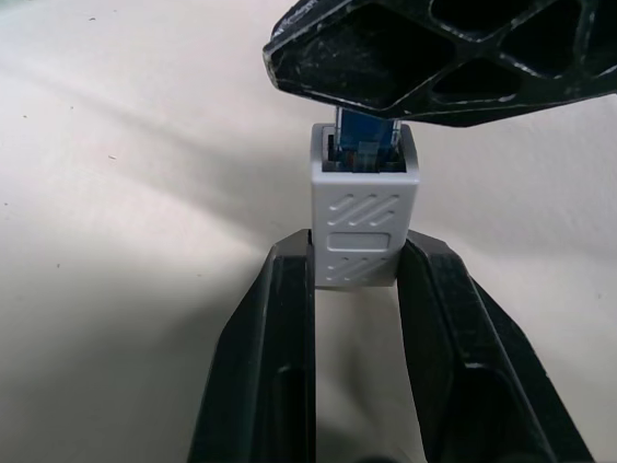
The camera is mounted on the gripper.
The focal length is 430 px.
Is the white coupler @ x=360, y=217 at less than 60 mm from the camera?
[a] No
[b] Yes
a

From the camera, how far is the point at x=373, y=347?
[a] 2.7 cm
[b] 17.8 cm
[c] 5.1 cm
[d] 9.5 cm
d

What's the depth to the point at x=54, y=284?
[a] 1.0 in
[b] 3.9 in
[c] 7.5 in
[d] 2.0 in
b

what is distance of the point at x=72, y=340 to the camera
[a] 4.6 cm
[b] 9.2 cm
b

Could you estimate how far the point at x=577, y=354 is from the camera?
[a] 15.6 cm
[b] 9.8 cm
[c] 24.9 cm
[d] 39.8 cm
b

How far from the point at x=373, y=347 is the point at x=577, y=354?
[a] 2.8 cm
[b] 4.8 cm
b

